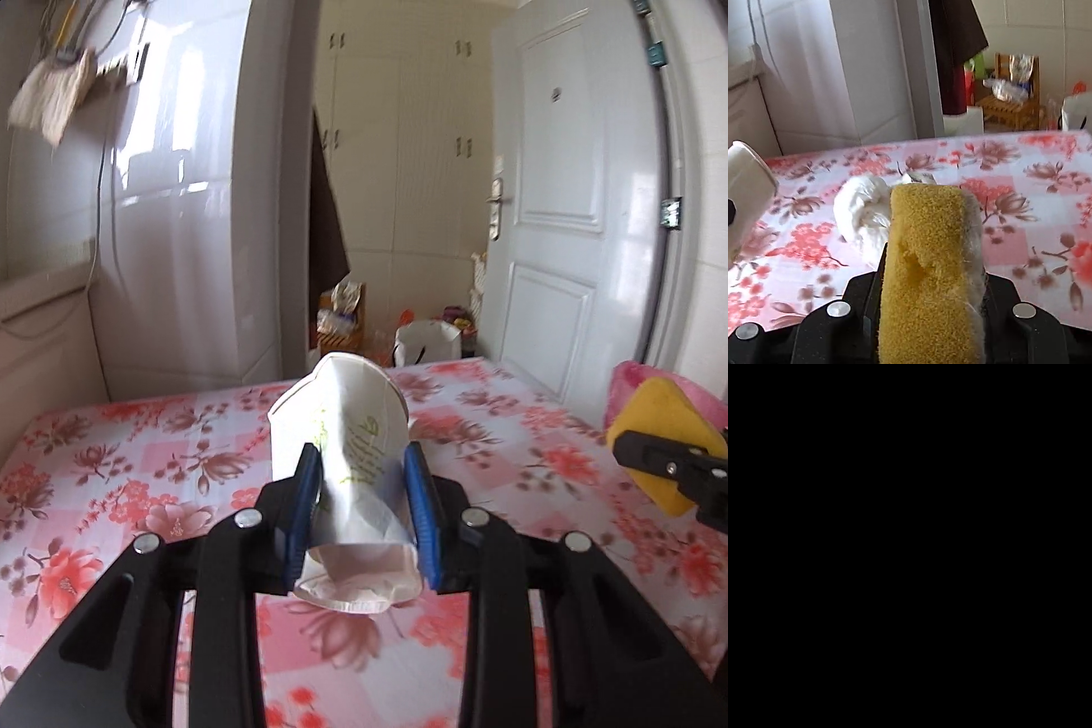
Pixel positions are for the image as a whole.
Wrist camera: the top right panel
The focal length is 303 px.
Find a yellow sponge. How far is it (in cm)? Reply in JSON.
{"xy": [927, 287], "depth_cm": 7.8}
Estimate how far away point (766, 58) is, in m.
0.602
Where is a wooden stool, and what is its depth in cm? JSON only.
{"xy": [1027, 115], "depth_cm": 172.7}
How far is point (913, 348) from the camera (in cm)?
6.7
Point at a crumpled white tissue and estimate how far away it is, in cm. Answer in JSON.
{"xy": [864, 213], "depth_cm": 29.6}
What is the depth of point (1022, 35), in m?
1.897
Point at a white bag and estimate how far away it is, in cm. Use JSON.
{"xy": [1091, 115], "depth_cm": 136.4}
